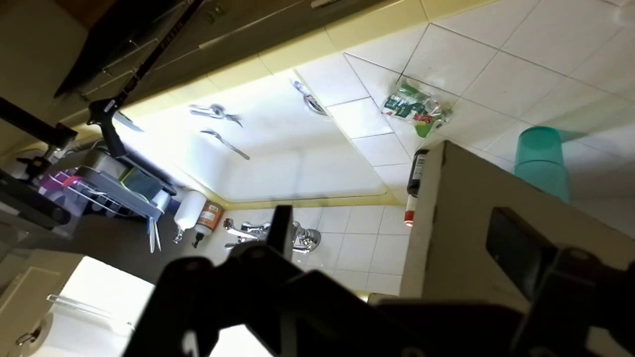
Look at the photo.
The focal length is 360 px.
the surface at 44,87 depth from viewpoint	1855 mm
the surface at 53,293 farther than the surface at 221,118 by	180 mm
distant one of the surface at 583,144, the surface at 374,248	the surface at 374,248
